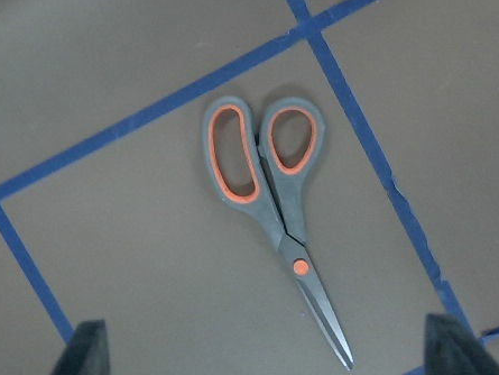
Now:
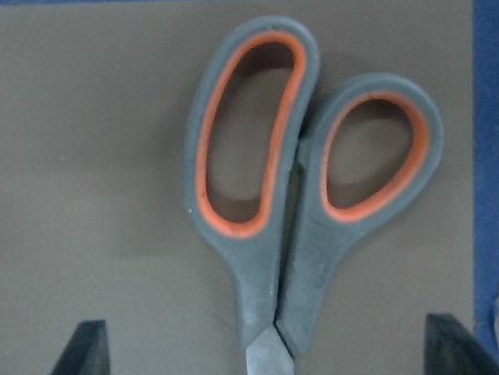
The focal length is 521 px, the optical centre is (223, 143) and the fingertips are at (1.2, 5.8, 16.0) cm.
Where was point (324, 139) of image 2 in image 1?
[267, 141]
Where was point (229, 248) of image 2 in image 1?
[248, 208]
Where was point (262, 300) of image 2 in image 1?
[275, 224]
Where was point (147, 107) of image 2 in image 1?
[183, 163]
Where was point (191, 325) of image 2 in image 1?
[249, 251]
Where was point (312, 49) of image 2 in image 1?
[242, 106]
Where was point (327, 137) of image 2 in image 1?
[268, 140]
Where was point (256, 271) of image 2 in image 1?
[265, 213]
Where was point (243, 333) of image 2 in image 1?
[274, 243]
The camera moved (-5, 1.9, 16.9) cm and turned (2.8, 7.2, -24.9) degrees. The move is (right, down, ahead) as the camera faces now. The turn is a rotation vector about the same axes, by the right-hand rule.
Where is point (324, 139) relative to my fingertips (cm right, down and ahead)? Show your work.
Same point in image 1: (267, 141)
Lens distortion: small
Corrected for the turn = (267, 141) rotated by (-2.8, -7.2, 24.9) degrees = (195, 170)
Disparity in x = 195 - 324 = -129 px
Pixels from centre = 195 - 223 = -28 px
Depth = (focal length * move right - pixels from centre * move ahead) / disparity = (521 * (-5) - (-28) * 16.9) / (-129) = (-2605 - (-473.2)) / (-129) = -2131.8 / (-129) = 16.5 cm
Right of the camera = (x - centre x) * depth / focal length = (324 - 223) * 16.5 / 521 = 3.2 cm
Down from the camera = (y - centre y) * depth / focal length = (139 - 143) * 16.5 / 521 = -0.1 cm
Offset = (right, down, depth) - fingertips = (3.2, -0.1, 16.5) - (1.2, 5.8, 16.0) = (2.0, -5.9, 0.5) cm
Between the fingers? no
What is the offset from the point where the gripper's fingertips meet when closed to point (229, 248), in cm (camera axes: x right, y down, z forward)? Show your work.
Same point in image 1: (248, 208)
Lens distortion: small
Corrected for the turn = (248, 208) rotated by (-2.8, -7.2, 24.9) degrees = (149, 224)
Disparity in x = 149 - 229 = -80 px
Pixels from centre = 149 - 223 = -74 px
Depth = (focal length * move right - pixels from centre * move ahead) / disparity = (521 * (-5) - (-74) * 16.9) / (-80) = (-2605 - (-1250.6)) / (-80) = -1354.4 / (-80) = 16.9 cm
Right of the camera = (x - centre x) * depth / focal length = (229 - 223) * 16.9 / 521 = 0.2 cm
Down from the camera = (y - centre y) * depth / focal length = (248 - 143) * 16.9 / 521 = 3.4 cm
Offset = (right, down, depth) - fingertips = (0.2, 3.4, 16.9) - (1.2, 5.8, 16.0) = (-1.0, -2.4, 0.9) cm
Between the fingers? no
